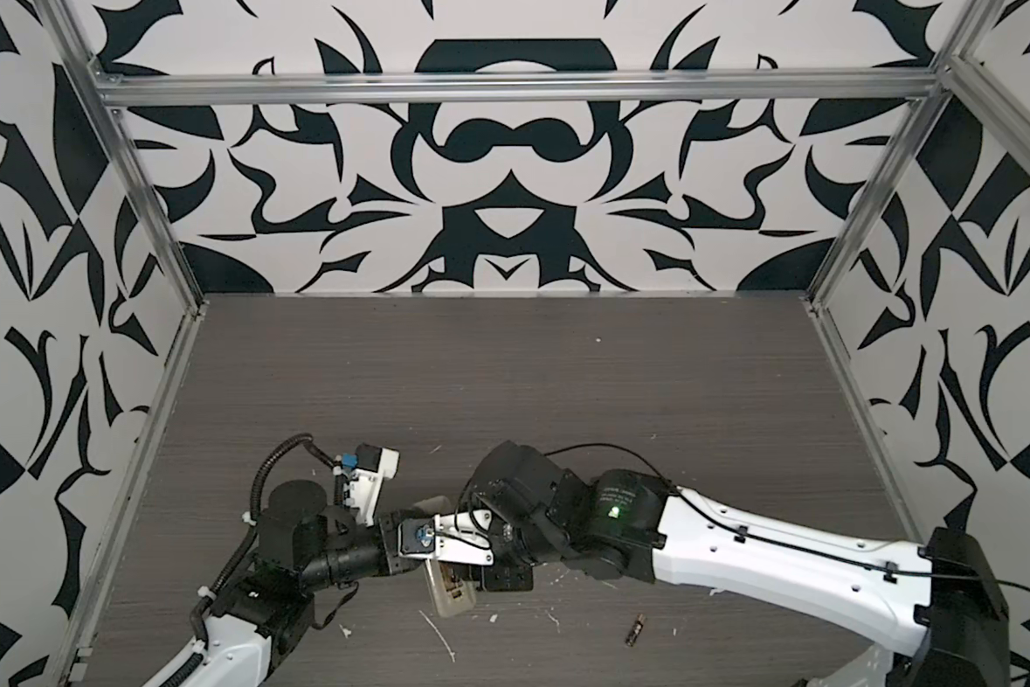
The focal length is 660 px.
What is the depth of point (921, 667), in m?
0.425
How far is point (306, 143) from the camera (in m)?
1.021
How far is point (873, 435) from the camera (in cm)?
109.8
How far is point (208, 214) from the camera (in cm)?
113.3
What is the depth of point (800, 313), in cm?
123.3
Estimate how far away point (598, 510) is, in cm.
53.6
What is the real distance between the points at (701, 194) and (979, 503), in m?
0.606
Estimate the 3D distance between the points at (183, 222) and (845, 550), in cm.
108.5
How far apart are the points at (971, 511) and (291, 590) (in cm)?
89.6
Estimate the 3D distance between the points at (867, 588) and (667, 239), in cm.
83.1
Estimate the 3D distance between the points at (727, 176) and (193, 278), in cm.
96.2
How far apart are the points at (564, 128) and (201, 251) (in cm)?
67.2
